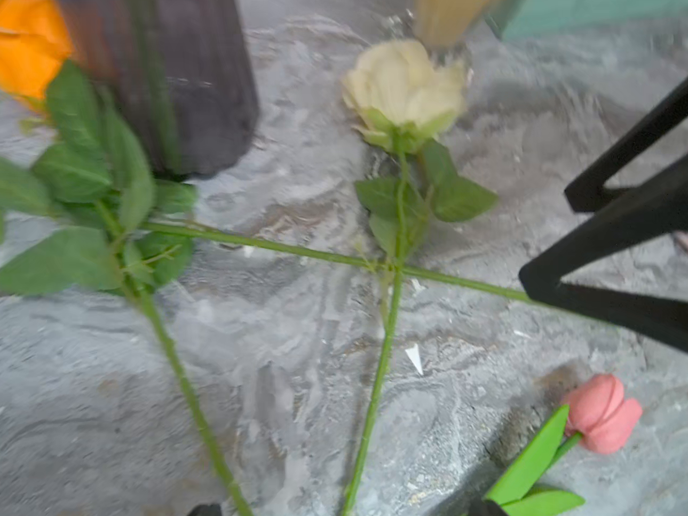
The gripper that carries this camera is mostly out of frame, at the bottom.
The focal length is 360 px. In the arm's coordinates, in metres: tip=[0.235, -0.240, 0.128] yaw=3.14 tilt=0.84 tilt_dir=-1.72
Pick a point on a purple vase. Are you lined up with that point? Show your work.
Purple vase: at (159, 44)
Going straight down, the gripper lands at: (311, 482)
Offset right in the image ≈ -0.084 m
Offset up in the image ≈ 0.188 m
Image right, in the arm's axes = (cos(yaw), sin(yaw)) = (cos(3.14), sin(3.14)) = (-1.000, 0.002)
Image up, in the arm's axes = (-sin(yaw), cos(yaw)) = (-0.002, -1.000)
Move = offset right · image right + offset up · image up = -0.084 · (-1.000, 0.002) + 0.188 · (-0.002, -1.000) = (0.084, -0.188) m
Target = tip + move = (0.235, -0.240) + (0.084, -0.188) = (0.319, -0.428) m
Length of the move = √(0.084² + (-0.188)²) = 0.206 m
Lined up (within 0.02 m)? 0.206 ≥ 0.02, so no
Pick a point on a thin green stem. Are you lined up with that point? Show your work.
Thin green stem: at (148, 309)
Going straight down, the gripper lands at: (311, 482)
Offset right in the image ≈ -0.099 m
Offset up in the image ≈ 0.091 m
Image right, in the arm's axes = (cos(yaw), sin(yaw)) = (cos(3.14), sin(3.14)) = (-1.000, 0.002)
Image up, in the arm's axes = (-sin(yaw), cos(yaw)) = (-0.002, -1.000)
Move = offset right · image right + offset up · image up = -0.099 · (-1.000, 0.002) + 0.091 · (-0.002, -1.000) = (0.099, -0.091) m
Target = tip + move = (0.235, -0.240) + (0.099, -0.091) = (0.334, -0.331) m
Length of the move = √(0.099² + (-0.091)²) = 0.134 m
Lined up (within 0.02 m)? 0.134 ≥ 0.02, so no
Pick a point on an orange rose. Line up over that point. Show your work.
Orange rose: at (17, 41)
Going straight down, the gripper lands at: (311, 482)
Offset right in the image ≈ -0.175 m
Offset up in the image ≈ 0.220 m
Image right, in the arm's axes = (cos(yaw), sin(yaw)) = (cos(3.14), sin(3.14)) = (-1.000, 0.002)
Image up, in the arm's axes = (-sin(yaw), cos(yaw)) = (-0.002, -1.000)
Move = offset right · image right + offset up · image up = -0.175 · (-1.000, 0.002) + 0.220 · (-0.002, -1.000) = (0.175, -0.220) m
Target = tip + move = (0.235, -0.240) + (0.175, -0.220) = (0.410, -0.460) m
Length of the move = √(0.175² + (-0.220)²) = 0.281 m
Lined up to begin with (within 0.02 m)? 0.281 ≥ 0.02, so no
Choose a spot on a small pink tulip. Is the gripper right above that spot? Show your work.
Small pink tulip: at (604, 415)
Going straight down, the gripper lands at: (311, 482)
Offset right in the image ≈ 0.169 m
Offset up in the image ≈ 0.032 m
Image right, in the arm's axes = (cos(yaw), sin(yaw)) = (cos(3.14), sin(3.14)) = (-1.000, 0.002)
Image up, in the arm's axes = (-sin(yaw), cos(yaw)) = (-0.002, -1.000)
Move = offset right · image right + offset up · image up = 0.169 · (-1.000, 0.002) + 0.032 · (-0.002, -1.000) = (-0.169, -0.032) m
Target = tip + move = (0.235, -0.240) + (-0.169, -0.032) = (0.066, -0.272) m
Length of the move = √((-0.169)² + (-0.032)²) = 0.172 m
Lined up (within 0.02 m)? 0.172 ≥ 0.02, so no
